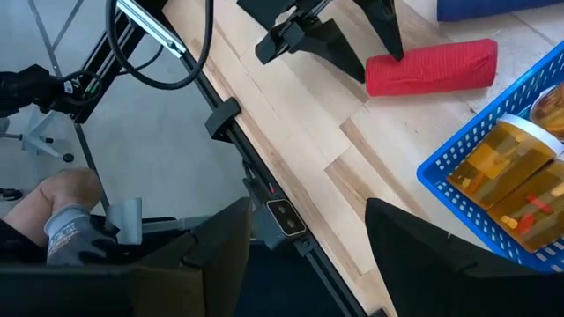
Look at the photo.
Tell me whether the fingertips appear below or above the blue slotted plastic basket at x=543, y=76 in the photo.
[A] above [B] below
[B]
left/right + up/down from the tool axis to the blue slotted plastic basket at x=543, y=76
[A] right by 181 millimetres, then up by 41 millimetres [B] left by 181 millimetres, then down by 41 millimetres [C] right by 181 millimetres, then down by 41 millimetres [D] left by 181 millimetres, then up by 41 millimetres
[A]
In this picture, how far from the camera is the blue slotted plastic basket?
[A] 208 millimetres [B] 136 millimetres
[A]
